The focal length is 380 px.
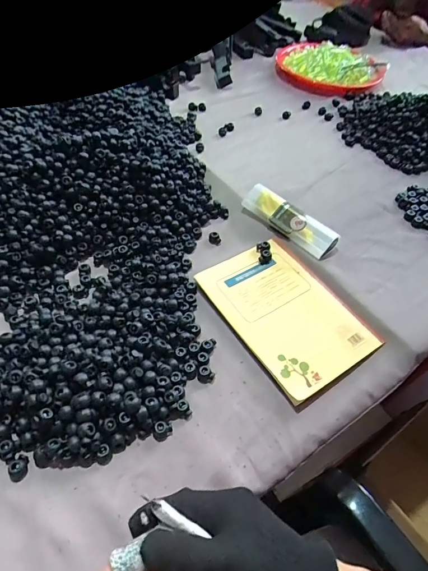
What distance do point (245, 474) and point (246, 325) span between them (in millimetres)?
164

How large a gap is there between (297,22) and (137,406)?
48.47 inches

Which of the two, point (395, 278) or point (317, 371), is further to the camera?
point (395, 278)

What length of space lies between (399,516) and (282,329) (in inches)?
17.49

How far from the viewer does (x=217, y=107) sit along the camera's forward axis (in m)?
0.806

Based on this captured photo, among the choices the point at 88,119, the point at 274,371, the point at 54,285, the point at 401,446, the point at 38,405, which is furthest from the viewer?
the point at 401,446

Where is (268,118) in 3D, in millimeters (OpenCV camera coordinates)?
(114, -352, 797)

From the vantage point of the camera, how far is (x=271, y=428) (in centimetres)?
39.0

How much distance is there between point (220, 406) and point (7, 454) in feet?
0.680

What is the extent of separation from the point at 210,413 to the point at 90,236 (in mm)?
293

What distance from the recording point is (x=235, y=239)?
56.2 centimetres

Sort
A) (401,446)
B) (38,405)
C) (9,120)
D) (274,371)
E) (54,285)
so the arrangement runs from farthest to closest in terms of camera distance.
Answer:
1. (401,446)
2. (9,120)
3. (54,285)
4. (274,371)
5. (38,405)

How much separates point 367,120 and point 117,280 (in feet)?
1.973

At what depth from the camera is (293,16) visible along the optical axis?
1.134 meters

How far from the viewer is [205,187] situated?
2.050 ft

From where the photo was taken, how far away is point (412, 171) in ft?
2.220

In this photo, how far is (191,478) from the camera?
0.350 meters

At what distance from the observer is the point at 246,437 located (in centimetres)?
38.3

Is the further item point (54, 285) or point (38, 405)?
point (54, 285)

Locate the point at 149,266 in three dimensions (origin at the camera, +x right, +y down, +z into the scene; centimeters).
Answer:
(-8.5, -2.5, 49.3)

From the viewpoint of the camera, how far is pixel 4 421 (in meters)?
0.366

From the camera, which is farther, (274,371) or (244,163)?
(244,163)

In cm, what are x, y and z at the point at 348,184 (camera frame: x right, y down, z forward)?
(22.7, -17.0, 63.6)
